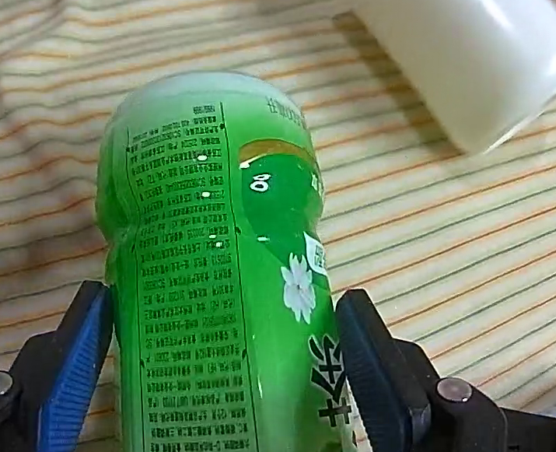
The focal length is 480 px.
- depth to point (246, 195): 10.5 centimeters
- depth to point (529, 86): 13.9 centimeters
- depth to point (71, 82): 17.2 centimeters
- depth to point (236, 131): 11.0 centimeters
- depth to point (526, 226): 19.0 centimeters
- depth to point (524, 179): 19.6 centimeters
